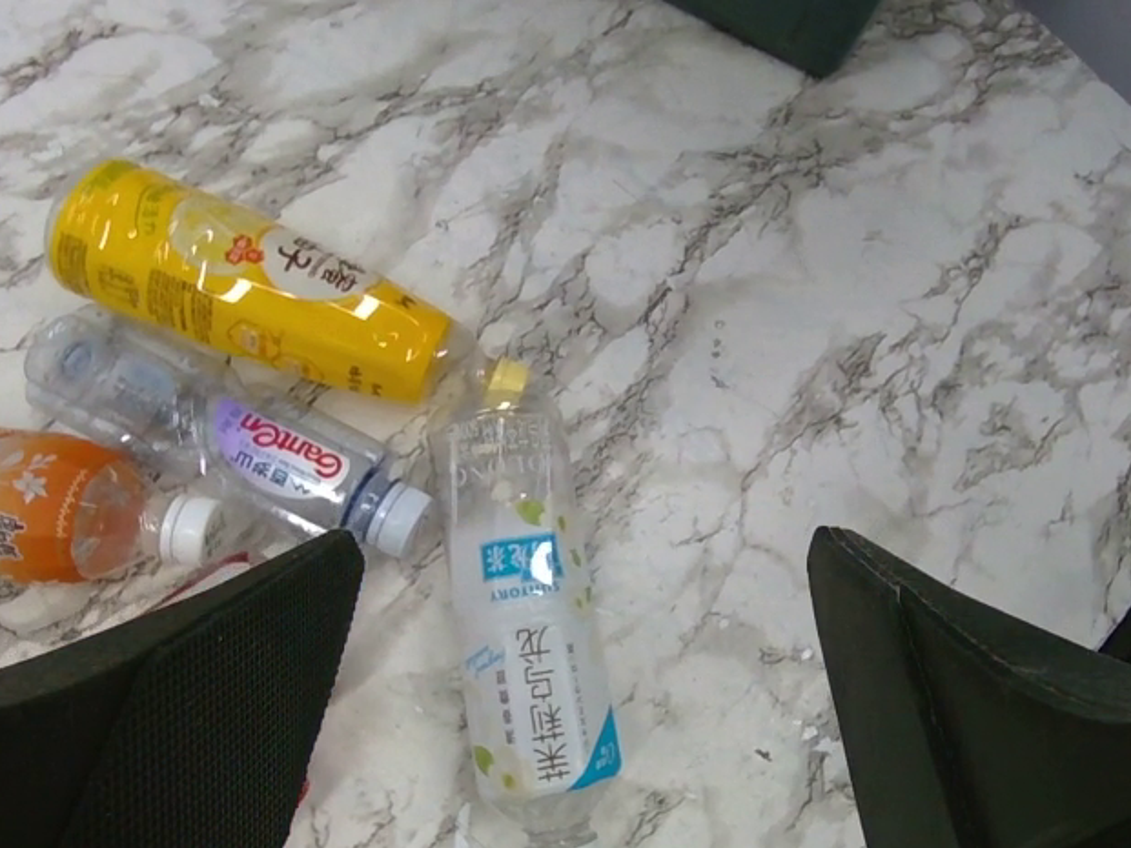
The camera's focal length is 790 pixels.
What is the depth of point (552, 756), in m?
0.311
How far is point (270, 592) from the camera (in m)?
0.109
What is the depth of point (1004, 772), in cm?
7.9
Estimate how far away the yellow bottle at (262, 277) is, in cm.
36.3
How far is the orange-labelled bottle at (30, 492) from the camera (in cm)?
32.1
